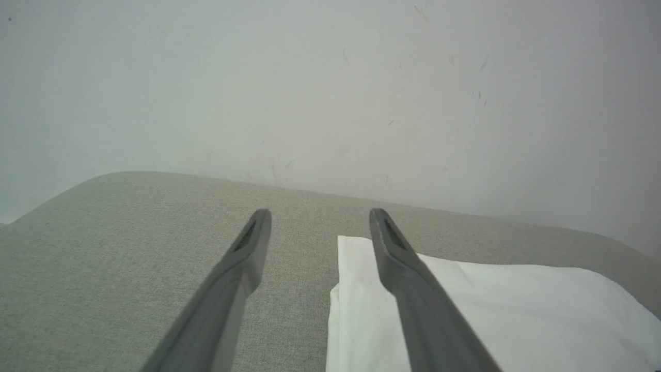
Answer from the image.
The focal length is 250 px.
<question>Distance of the point at x=130, y=258 from the lens, in inches?</question>
<answer>9.9 inches</answer>
<question>Answer this for the image: the point at x=327, y=212 closer to the camera than the point at x=278, y=296? Answer yes or no.</question>
<answer>no</answer>
<question>What's the camera depth reading for the point at x=447, y=214, in inches?</question>
<answer>16.3 inches</answer>
<question>Between the point at x=171, y=186 and the point at x=564, y=351, which is further from where the shot was taken?</question>
<answer>the point at x=171, y=186</answer>
<question>Let me know the depth of the point at x=235, y=210. Measure in inches.</question>
<answer>14.2 inches</answer>
<question>How far is the point at x=278, y=296 from the point at x=327, y=212, in inches?</question>
<answer>6.3 inches</answer>
